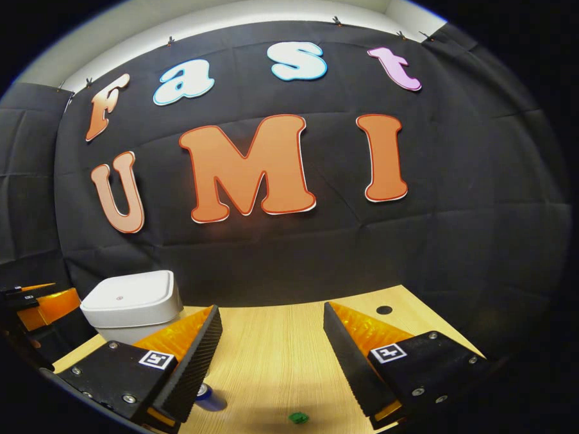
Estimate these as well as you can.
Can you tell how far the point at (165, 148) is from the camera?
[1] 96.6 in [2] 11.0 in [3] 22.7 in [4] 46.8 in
[3] 22.7 in
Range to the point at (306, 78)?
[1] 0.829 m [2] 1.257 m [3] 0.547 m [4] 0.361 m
[3] 0.547 m
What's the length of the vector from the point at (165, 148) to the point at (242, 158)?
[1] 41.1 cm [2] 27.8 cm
[2] 27.8 cm
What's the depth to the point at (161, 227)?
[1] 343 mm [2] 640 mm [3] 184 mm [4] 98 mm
[2] 640 mm
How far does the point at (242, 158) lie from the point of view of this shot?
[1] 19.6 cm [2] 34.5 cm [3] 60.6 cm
[3] 60.6 cm
